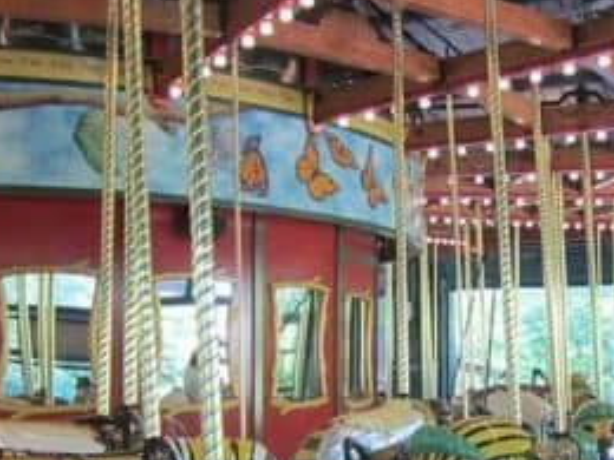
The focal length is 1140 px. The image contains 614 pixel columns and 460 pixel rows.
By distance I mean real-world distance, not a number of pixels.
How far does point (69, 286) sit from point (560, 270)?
9.21ft

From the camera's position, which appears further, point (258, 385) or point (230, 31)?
point (258, 385)

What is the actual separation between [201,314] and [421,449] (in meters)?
2.15

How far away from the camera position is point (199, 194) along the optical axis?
2.69 m

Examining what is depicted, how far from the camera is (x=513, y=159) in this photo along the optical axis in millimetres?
10339

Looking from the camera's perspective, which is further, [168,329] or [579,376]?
[579,376]

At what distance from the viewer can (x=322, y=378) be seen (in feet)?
25.5

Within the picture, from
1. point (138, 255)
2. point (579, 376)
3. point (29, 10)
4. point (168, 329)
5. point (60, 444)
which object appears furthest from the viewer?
point (579, 376)

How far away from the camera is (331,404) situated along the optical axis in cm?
789

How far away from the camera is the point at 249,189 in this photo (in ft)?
23.7

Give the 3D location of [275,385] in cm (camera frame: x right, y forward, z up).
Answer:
(-21, 741, -102)

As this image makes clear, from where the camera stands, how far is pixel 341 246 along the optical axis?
8.03 metres

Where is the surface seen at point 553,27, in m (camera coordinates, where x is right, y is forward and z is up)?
(1.35, 6.24, 1.11)

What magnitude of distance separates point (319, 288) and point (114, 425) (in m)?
3.87

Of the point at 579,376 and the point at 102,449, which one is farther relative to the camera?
the point at 579,376

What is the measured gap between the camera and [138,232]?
309 cm

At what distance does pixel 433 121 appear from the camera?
9743mm

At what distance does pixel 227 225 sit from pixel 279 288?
0.56 metres

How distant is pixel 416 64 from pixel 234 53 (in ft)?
4.11

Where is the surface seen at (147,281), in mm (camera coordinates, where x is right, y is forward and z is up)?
(-429, 3144, -144)

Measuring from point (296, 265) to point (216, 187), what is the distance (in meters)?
0.85

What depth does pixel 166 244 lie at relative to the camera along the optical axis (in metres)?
7.04

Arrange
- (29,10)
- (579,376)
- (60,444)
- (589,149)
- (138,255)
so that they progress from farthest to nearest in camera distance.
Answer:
(579,376) → (589,149) → (29,10) → (60,444) → (138,255)
